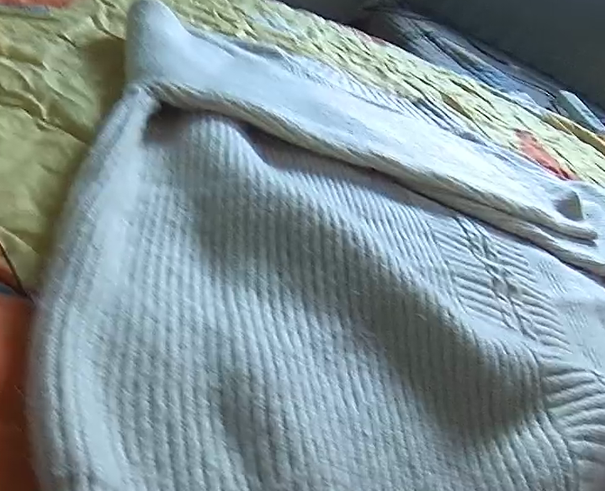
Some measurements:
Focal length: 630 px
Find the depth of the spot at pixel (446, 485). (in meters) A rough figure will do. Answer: 0.21 m
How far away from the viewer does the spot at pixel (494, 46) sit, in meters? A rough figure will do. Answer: 1.78 m
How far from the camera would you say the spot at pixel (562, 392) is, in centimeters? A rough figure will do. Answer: 24 cm
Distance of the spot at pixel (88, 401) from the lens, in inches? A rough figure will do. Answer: 7 in
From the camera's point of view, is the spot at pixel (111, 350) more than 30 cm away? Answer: nope
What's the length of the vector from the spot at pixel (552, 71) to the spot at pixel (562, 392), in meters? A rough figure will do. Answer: 1.86 m
